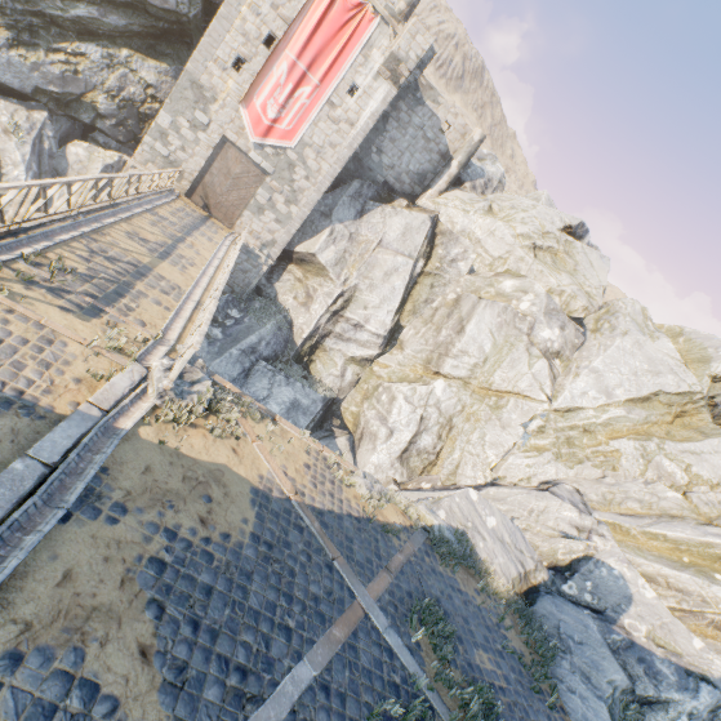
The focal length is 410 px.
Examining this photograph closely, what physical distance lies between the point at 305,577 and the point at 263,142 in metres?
22.3

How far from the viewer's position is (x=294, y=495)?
8327 millimetres

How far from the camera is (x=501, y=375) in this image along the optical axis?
21561mm

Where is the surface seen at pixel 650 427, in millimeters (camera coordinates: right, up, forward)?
(14047, -3233, 20137)

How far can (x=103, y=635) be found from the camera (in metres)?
4.37

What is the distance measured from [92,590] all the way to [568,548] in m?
14.5

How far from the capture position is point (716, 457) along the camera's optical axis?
61.4ft

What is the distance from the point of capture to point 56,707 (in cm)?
372

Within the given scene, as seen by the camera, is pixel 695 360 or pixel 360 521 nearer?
pixel 360 521

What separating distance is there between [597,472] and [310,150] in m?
22.0

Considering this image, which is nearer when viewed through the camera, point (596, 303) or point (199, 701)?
point (199, 701)

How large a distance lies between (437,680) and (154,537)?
5.16 m

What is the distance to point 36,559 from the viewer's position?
4.50m

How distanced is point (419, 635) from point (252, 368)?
1773 centimetres

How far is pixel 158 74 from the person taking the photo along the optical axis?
21.3 meters

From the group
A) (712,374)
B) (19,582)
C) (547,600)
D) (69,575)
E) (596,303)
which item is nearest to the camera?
(19,582)

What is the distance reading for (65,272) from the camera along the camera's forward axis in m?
8.95

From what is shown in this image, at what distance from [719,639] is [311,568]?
13.8 metres

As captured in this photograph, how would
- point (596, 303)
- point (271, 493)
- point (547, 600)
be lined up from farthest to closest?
point (596, 303) → point (547, 600) → point (271, 493)

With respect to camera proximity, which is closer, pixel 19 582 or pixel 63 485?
pixel 19 582

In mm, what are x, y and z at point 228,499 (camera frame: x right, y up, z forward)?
(-2248, -2373, 7095)

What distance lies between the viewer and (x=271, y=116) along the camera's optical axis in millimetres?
21702

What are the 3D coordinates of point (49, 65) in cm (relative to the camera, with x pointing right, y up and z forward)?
(-1490, 1416, 1937)
